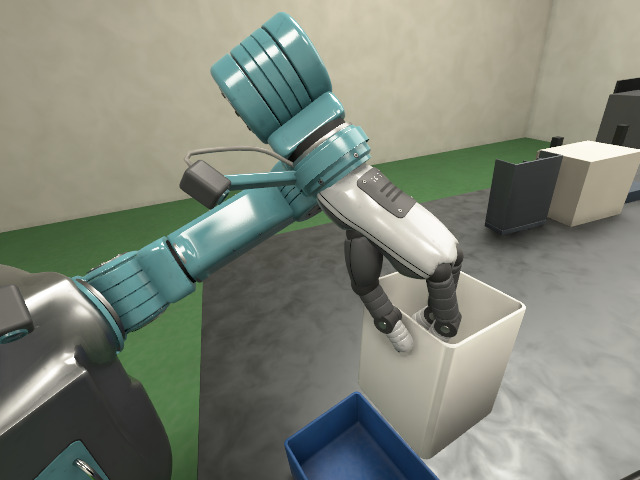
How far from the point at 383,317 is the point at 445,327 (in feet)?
0.15

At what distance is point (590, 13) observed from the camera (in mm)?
4212

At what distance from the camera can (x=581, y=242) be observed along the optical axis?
0.99 metres

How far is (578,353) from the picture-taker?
64.5 cm

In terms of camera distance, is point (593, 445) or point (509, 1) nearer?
point (593, 445)

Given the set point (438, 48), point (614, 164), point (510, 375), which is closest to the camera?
point (510, 375)

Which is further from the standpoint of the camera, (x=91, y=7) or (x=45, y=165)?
(x=45, y=165)

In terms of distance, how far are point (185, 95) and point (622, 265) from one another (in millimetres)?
4168

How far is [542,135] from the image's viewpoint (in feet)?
17.09

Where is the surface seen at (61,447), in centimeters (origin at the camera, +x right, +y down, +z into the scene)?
(-28.1, 22.6, 35.3)

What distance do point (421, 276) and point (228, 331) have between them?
0.68 meters

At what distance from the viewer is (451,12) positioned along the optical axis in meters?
4.27

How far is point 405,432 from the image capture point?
293 millimetres

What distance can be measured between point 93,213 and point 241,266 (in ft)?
13.07

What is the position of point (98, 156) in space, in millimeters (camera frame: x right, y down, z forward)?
(-2601, -981, 3808)

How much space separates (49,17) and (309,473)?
4539 mm

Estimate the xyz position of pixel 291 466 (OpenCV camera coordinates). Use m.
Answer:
(-0.042, 0.330, 0.472)

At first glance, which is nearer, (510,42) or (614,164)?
(614,164)

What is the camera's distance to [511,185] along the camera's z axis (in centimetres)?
98.8

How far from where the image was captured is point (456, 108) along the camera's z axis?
16.072 ft

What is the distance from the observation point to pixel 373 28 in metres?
4.08

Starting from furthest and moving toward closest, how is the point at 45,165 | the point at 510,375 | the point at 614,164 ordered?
the point at 45,165 > the point at 614,164 > the point at 510,375

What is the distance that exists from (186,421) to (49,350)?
1421 mm
